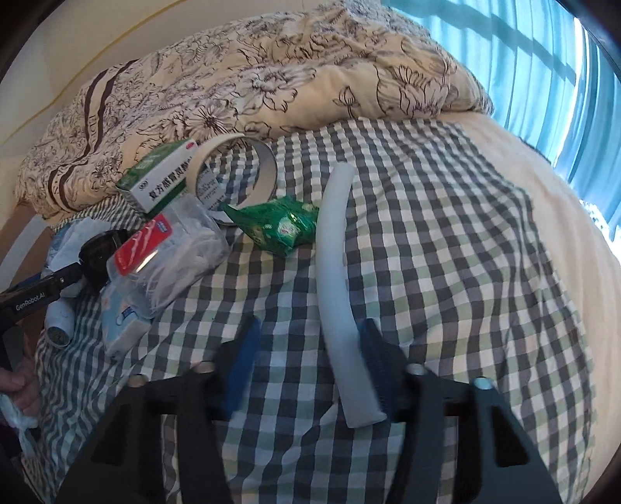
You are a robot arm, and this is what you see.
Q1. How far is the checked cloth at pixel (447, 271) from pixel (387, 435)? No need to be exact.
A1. That's roughly 11 cm.

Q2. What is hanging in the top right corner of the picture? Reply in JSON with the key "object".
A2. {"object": "blue curtain"}

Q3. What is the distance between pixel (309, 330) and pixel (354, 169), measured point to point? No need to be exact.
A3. I get 16 cm.

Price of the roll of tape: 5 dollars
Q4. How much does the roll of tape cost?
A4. 5 dollars

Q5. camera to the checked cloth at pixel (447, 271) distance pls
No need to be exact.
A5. That's 14 cm.

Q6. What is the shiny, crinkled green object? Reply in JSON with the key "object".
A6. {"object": "crumpled green foil wrapper or packet"}

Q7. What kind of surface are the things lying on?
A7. A bed with a checked cover

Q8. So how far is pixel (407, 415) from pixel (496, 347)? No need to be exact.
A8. I get 9 cm.

